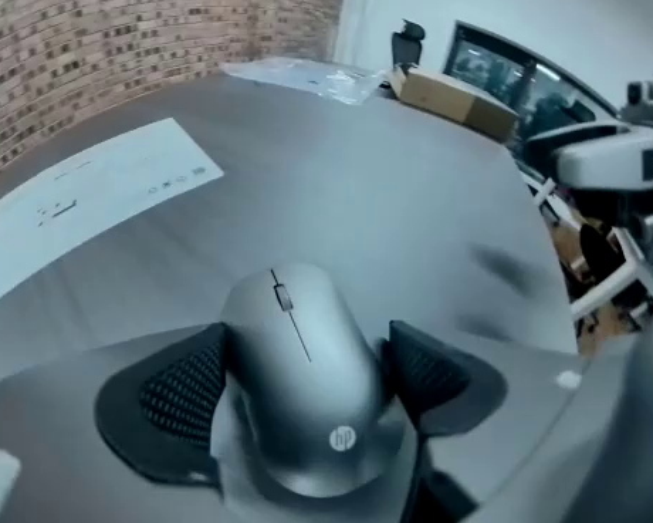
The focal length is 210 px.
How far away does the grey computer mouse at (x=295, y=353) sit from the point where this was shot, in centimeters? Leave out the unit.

8.0

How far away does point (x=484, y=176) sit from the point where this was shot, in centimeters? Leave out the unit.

26.6

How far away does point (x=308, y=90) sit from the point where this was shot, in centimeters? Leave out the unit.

37.2

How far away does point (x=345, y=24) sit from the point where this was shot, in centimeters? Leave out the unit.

163.8

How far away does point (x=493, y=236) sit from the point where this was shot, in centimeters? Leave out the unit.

19.2

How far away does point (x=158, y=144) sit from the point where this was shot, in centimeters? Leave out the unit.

19.4

